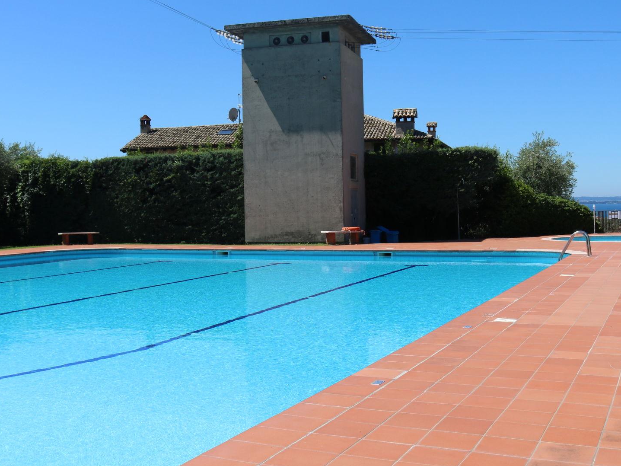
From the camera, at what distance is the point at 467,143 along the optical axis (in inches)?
785

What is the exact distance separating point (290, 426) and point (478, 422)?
105 centimetres

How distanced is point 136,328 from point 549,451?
244 inches

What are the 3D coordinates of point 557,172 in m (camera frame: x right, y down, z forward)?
(11.19, -2.76, 29.40)

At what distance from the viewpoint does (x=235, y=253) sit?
17.4m

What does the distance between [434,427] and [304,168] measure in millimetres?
15052

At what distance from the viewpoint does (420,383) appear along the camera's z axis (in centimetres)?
444

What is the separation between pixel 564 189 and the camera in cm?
2981

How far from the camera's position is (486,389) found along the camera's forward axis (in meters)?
4.23

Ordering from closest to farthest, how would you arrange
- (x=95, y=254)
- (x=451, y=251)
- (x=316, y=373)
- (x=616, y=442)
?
(x=616, y=442)
(x=316, y=373)
(x=451, y=251)
(x=95, y=254)

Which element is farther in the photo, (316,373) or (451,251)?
(451,251)

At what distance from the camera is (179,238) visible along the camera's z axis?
20039 millimetres

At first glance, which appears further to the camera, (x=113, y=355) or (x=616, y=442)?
(x=113, y=355)

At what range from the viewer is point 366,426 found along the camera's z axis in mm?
3572

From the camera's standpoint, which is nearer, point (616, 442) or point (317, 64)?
point (616, 442)

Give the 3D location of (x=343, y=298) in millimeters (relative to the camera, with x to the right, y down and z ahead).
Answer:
(518, 1040, 10200)

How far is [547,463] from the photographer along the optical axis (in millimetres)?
2955

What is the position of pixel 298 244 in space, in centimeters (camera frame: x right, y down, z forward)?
(-34, 32, 1839)

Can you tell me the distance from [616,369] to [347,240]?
1334 cm

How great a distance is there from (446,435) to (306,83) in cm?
1551

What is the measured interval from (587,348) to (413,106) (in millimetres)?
33014

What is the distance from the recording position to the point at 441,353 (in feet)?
17.5

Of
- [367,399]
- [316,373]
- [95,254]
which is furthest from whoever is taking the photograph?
[95,254]
